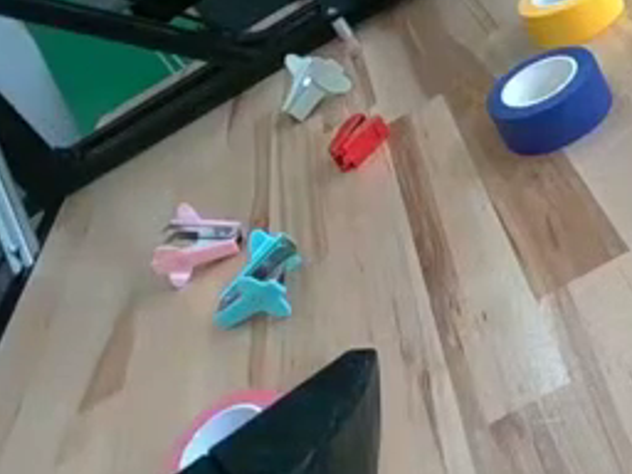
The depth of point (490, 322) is 33 cm.
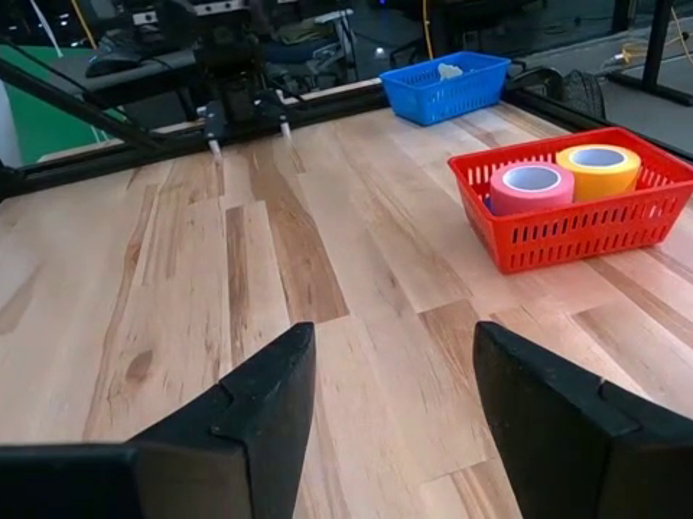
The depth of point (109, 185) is 65 cm.
